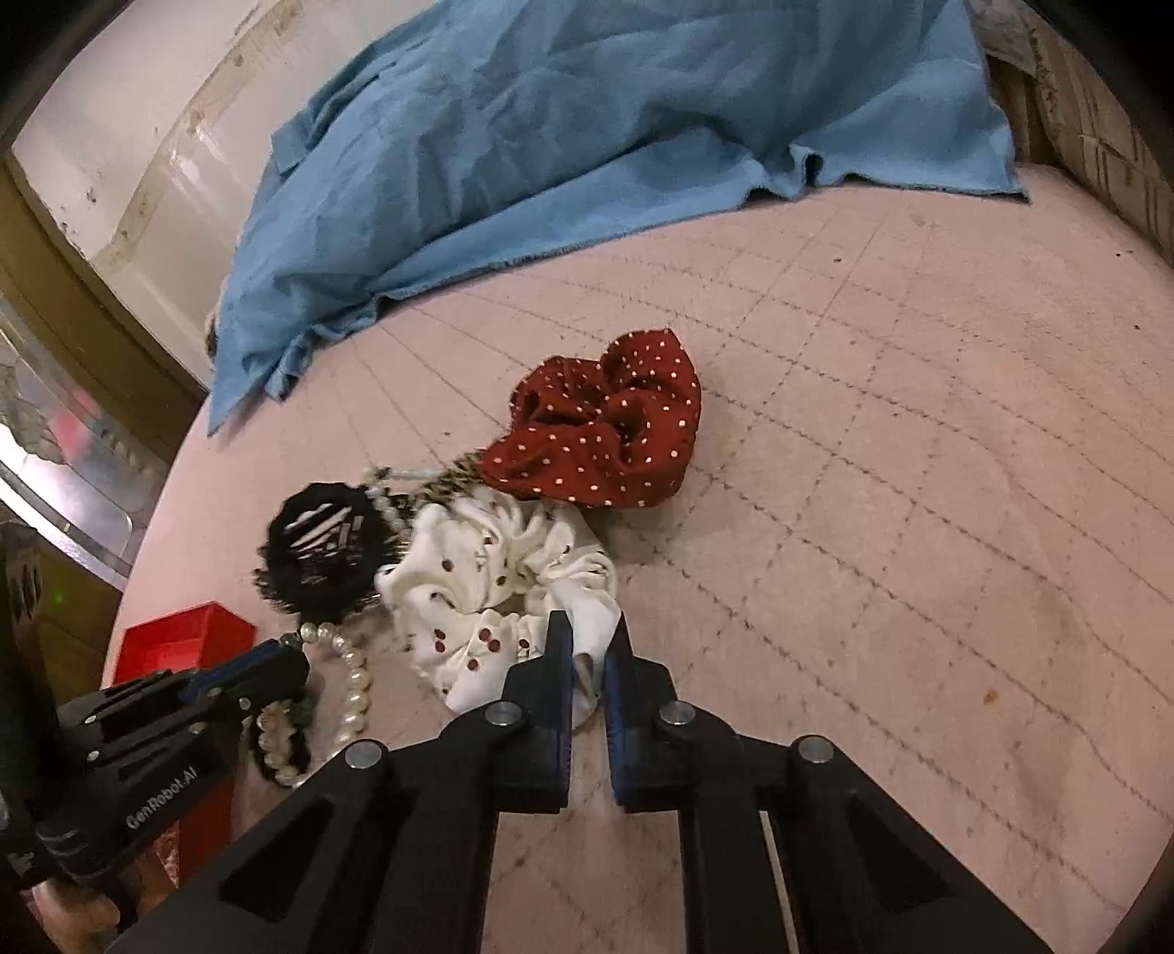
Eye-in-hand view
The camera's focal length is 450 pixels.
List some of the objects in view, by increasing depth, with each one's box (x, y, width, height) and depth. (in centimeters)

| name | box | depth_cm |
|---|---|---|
| red polka dot scrunchie | [480, 329, 221, 178] | 13.7 |
| pearl bracelet | [256, 622, 116, 166] | 15.5 |
| black hair tie | [254, 483, 146, 142] | 15.9 |

